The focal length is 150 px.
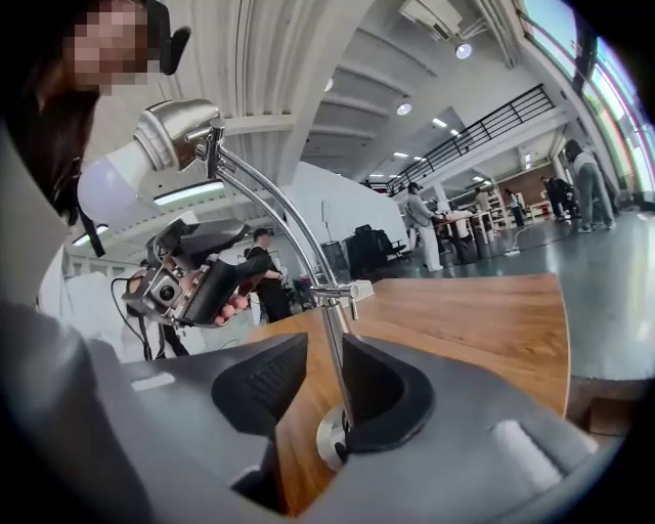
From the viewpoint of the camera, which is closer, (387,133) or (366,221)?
(366,221)

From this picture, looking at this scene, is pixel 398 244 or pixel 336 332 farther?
pixel 398 244

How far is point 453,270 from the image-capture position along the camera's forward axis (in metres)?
2.001

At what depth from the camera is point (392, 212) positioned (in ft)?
16.229

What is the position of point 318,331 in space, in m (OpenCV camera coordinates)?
(-0.022, 0.306, 0.614)

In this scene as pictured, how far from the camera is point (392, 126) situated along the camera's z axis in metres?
5.313

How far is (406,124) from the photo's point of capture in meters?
4.770

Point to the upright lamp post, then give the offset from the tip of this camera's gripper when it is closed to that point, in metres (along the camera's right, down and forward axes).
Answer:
[333,343], offset (0.016, 0.030, 0.032)

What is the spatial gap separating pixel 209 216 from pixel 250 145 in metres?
2.614

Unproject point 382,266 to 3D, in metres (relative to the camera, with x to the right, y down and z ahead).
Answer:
(1.315, 0.183, 3.350)

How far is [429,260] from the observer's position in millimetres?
2324

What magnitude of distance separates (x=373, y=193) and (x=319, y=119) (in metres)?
3.647

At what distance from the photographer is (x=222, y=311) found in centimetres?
16.1

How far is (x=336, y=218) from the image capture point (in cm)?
382.8

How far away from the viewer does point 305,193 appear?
3.522m

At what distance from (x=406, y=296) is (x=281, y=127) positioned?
2.214 meters

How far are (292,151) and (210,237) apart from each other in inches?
98.02
